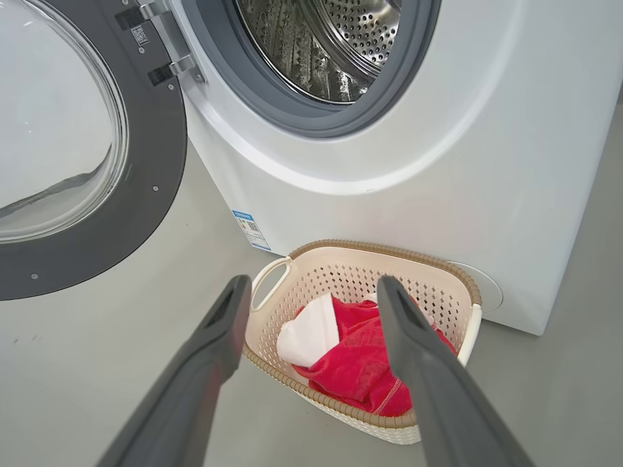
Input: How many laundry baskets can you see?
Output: I can see one laundry basket.
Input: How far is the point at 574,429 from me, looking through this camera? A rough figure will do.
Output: 0.35 m
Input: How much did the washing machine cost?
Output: Can't tell from the photo
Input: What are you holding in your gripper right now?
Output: Nothing
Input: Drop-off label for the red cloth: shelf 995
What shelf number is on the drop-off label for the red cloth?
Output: The label says shelf 995.
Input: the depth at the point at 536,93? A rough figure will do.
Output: 0.24 m
